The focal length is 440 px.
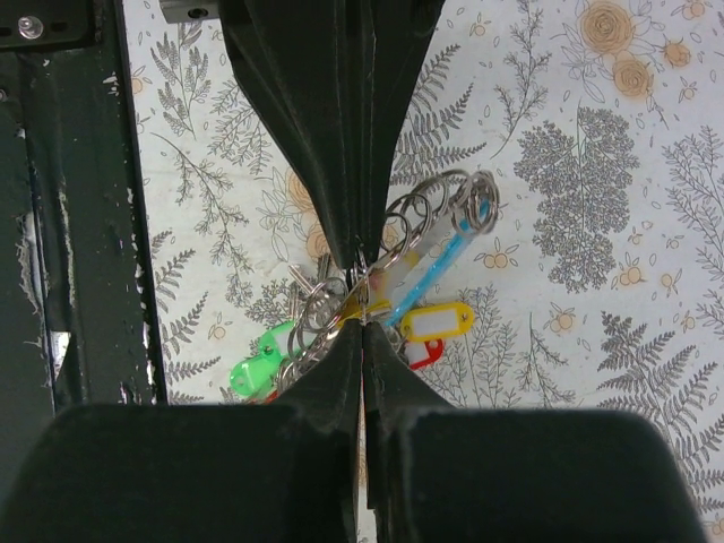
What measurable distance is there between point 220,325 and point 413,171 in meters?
0.163

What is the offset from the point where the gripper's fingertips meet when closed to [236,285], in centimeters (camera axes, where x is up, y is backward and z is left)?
(1.3, -13.9, 8.3)

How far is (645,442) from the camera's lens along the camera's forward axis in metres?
0.033

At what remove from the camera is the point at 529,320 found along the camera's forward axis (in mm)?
298

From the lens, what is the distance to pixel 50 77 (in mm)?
287

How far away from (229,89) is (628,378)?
0.334m

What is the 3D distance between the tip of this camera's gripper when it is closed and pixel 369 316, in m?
0.007

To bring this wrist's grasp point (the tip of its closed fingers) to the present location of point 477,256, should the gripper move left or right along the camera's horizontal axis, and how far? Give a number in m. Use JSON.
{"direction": "right", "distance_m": 0.076}

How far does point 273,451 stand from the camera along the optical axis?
3.2 cm

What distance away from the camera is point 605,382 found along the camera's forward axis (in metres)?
0.299

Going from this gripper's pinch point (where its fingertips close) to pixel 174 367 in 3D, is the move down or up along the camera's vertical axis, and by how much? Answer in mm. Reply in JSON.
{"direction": "down", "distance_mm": 40}

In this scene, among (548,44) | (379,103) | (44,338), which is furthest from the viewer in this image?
(548,44)

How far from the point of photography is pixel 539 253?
301 mm

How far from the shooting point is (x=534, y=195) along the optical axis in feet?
0.993

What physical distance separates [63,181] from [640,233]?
0.390 m

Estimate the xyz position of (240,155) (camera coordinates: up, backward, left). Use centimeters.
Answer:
(8.0, -29.3, 8.3)

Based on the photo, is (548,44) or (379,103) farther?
(548,44)

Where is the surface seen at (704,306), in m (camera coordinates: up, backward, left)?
(-0.021, -0.306, -0.236)

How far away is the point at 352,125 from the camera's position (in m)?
0.113

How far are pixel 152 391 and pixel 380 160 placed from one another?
0.239 m

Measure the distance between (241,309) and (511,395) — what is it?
18.8cm

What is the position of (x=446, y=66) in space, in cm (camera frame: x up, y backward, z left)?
(14.5, -30.4, -5.5)

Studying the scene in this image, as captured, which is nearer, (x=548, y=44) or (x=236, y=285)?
(x=236, y=285)

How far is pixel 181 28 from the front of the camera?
0.968 feet

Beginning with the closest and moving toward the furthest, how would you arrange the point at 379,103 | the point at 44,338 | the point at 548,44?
the point at 379,103, the point at 44,338, the point at 548,44

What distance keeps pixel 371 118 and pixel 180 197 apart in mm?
217
